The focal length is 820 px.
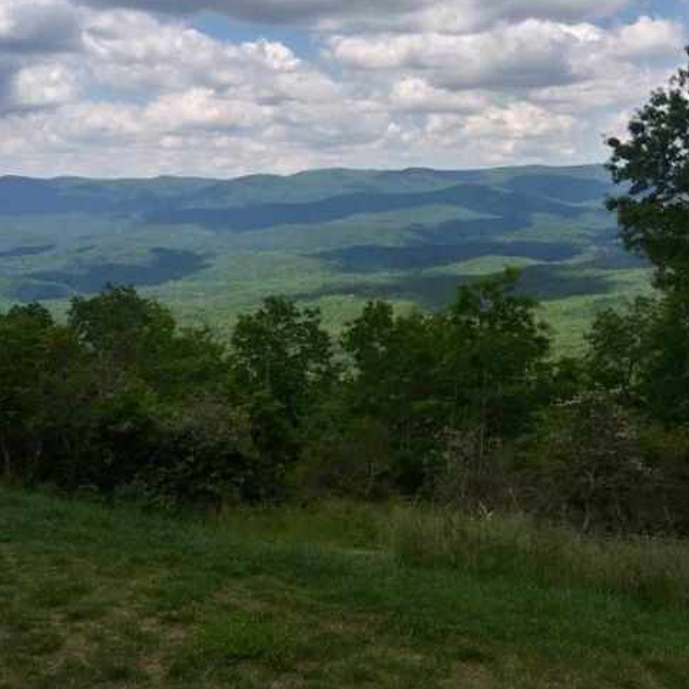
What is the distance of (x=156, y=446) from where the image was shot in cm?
1474

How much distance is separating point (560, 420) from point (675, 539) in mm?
4065

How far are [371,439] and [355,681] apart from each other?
55.8 feet

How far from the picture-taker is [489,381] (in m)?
30.1

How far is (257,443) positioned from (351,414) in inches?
642

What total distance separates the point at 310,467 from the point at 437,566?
38.7ft

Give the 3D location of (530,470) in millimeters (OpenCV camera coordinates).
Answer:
(3358, 2278, 14731)

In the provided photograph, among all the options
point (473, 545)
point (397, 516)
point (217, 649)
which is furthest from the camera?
point (397, 516)

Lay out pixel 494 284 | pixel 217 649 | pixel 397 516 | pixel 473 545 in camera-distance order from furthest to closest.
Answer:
pixel 494 284, pixel 397 516, pixel 473 545, pixel 217 649

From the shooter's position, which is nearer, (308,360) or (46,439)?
(46,439)

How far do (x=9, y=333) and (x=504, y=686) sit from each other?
41.4ft

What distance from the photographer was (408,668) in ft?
19.9

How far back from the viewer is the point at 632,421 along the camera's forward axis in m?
14.0

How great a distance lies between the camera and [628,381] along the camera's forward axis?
108ft

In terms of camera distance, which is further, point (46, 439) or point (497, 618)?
point (46, 439)

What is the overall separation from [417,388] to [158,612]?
995 inches

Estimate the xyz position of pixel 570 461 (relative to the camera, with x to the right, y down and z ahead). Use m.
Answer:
(3.70, 1.92, 13.35)

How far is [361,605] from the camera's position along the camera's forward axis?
7465mm

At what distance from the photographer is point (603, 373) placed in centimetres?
3341

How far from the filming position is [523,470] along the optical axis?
15.0 meters

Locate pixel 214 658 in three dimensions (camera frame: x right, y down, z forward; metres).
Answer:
(-0.98, 2.36, 6.08)

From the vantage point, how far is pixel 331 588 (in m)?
7.92

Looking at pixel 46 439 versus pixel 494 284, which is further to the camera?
pixel 494 284
